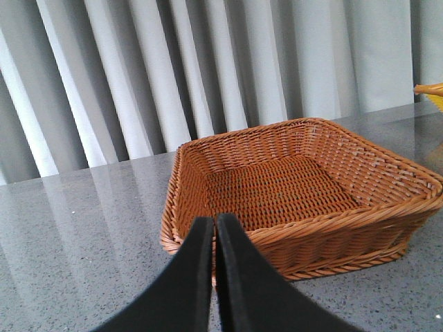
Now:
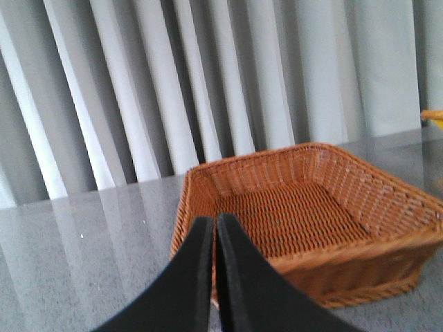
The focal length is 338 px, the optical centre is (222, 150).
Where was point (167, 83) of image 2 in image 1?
[157, 57]
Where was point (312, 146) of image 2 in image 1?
[305, 122]
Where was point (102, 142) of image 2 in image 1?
[92, 118]
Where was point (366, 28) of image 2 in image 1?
out of view
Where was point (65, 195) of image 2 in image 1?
[56, 173]
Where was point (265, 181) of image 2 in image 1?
[257, 156]
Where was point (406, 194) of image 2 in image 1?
[398, 165]
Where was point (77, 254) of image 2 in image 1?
[68, 229]
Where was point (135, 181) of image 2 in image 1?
[126, 158]
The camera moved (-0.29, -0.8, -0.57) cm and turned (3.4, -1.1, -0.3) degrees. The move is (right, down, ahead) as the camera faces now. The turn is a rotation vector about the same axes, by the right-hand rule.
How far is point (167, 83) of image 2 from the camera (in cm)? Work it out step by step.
Match in image 1: (157, 57)
Lens distortion: small
Corrected for the turn = (157, 57) rotated by (-3.4, 1.1, 0.3) degrees = (165, 78)
Shift in y = 78 - 83 = -5 px, too small to triangulate
Estimated depth ~ 74.6 cm
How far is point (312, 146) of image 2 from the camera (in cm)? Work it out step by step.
Match in image 1: (305, 122)
Lens distortion: small
Corrected for the turn = (305, 122) rotated by (-3.4, 1.1, 0.3) degrees = (312, 142)
Shift in y = 142 - 146 = -4 px, too small to triangulate
Estimated depth ~ 55.4 cm
